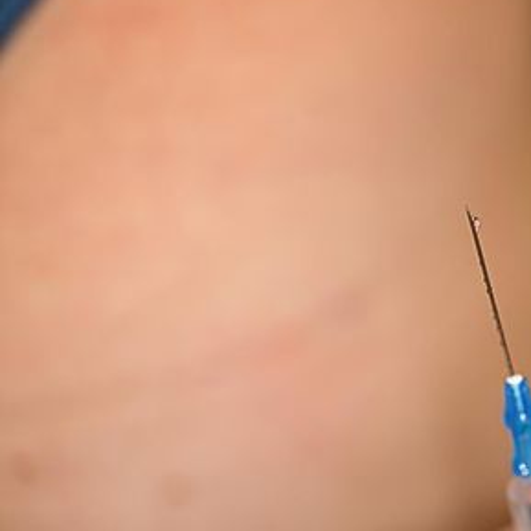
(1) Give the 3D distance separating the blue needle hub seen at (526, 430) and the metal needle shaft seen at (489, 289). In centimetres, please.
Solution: ~2.4 centimetres.
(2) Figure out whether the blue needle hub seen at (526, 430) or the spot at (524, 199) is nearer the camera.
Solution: The blue needle hub seen at (526, 430).
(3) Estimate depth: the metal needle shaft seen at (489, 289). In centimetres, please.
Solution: ~29.1 centimetres.
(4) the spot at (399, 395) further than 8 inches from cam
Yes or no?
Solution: Yes.
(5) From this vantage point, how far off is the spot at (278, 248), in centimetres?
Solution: ~30.1 centimetres.
